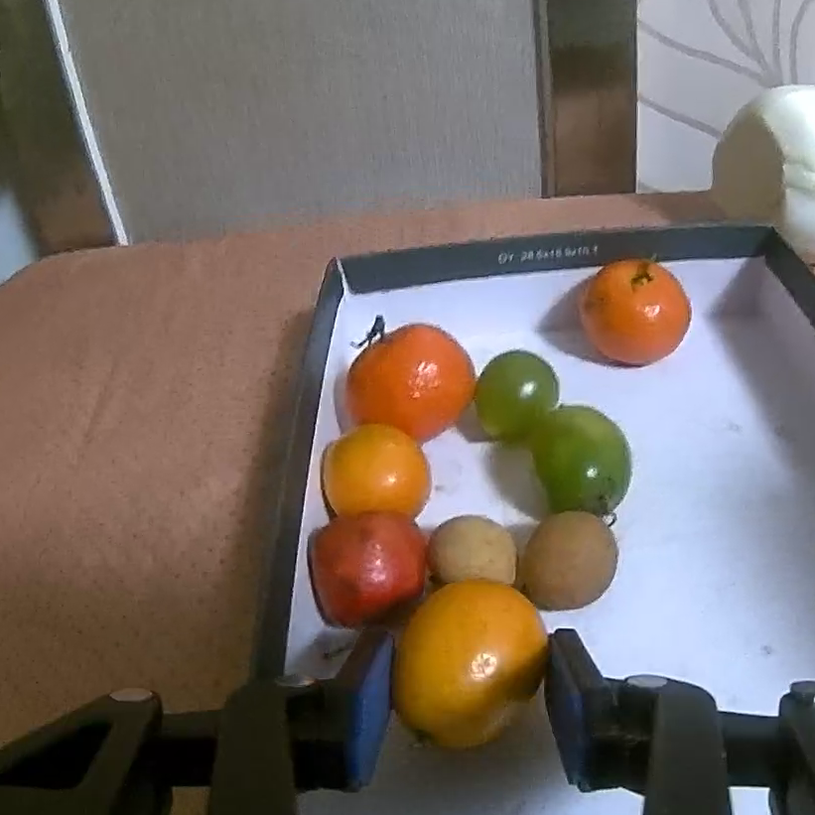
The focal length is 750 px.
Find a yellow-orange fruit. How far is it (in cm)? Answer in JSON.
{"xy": [468, 659], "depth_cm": 13.1}
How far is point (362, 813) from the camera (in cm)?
15.4
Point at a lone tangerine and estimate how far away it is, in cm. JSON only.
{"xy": [636, 311], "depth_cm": 24.5}
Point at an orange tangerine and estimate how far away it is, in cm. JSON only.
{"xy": [410, 380], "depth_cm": 22.1}
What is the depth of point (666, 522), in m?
0.21
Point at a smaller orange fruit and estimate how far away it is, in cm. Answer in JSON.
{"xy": [373, 471], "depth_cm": 20.2}
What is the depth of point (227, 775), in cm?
7.5
